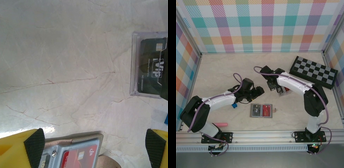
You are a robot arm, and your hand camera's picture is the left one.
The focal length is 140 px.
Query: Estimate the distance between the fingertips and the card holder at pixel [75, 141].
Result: 8.9 centimetres.
